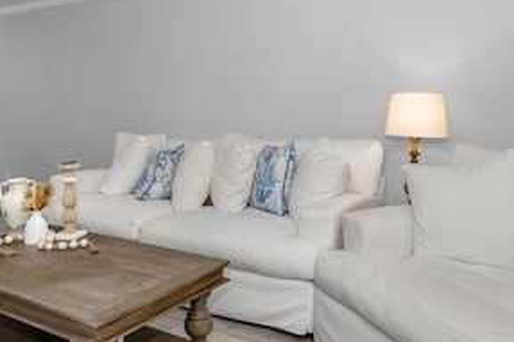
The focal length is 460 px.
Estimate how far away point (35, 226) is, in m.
2.154
